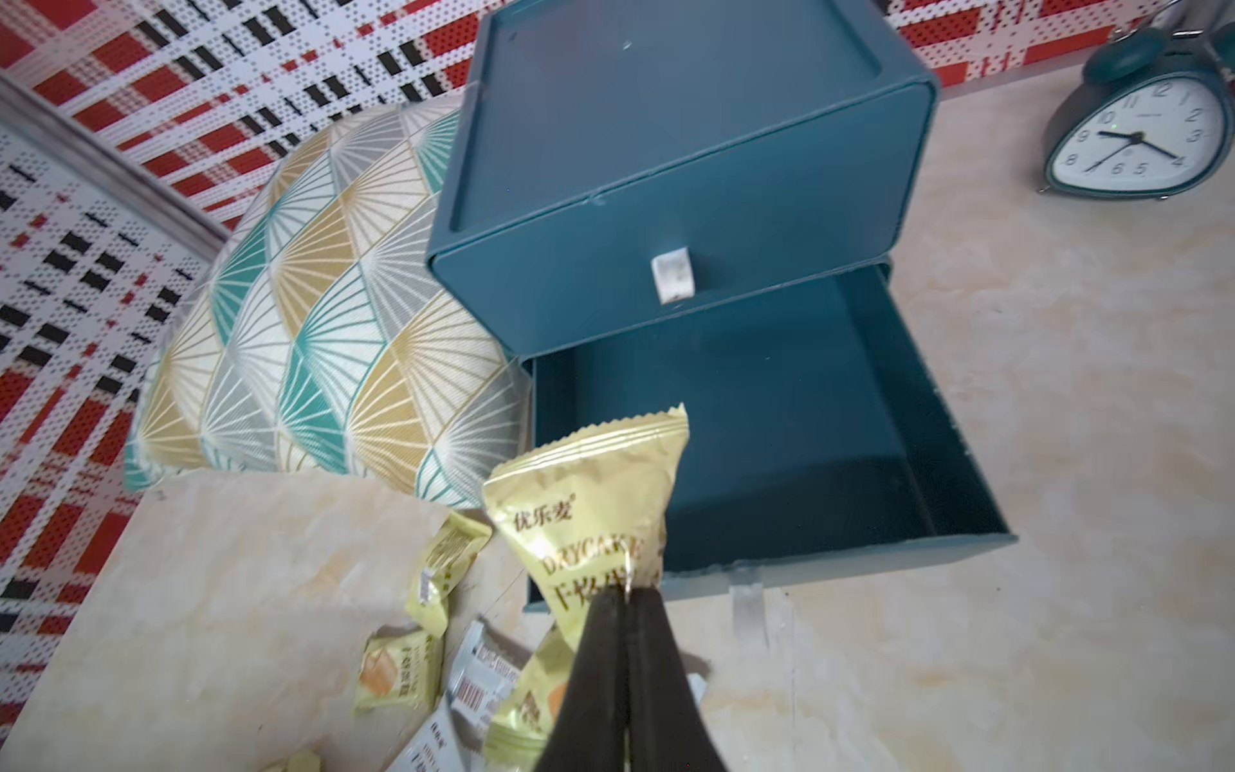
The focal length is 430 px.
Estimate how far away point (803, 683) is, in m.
0.254
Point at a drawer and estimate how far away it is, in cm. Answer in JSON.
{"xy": [830, 478], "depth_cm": 23.0}
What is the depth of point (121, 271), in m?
0.599
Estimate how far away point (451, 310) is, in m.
0.315
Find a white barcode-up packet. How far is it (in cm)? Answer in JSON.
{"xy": [482, 671], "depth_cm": 30.2}
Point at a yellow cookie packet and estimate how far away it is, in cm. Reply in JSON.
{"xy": [576, 502], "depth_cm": 10.2}
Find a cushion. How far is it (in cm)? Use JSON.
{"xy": [328, 363], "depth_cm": 31.3}
